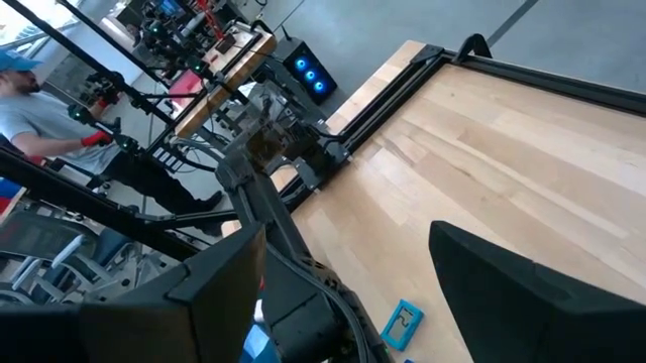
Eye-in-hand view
> Straight-line distance, gripper fingertips to the small blue digital clock at [407, 317]?
A: 72.2 cm
B: 41.9 cm
B
